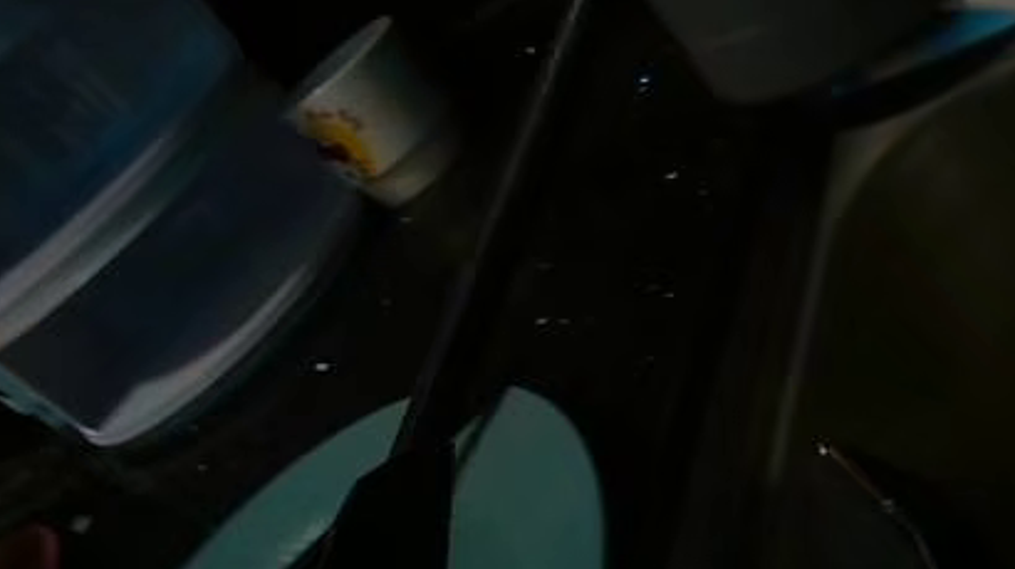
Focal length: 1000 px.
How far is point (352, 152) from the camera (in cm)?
55.6
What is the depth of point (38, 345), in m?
0.552
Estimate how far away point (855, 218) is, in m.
0.357
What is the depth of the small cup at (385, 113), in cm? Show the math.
Physical size ≈ 7.1 cm
Opposite edges: (330, 161), (426, 79)
Apparent size = √((426 − 330)² + (161 − 79)²) = 126 px
Depth = focal length × physical size / apparent size = 1000 × 7.1 / 126 = 56.3 cm
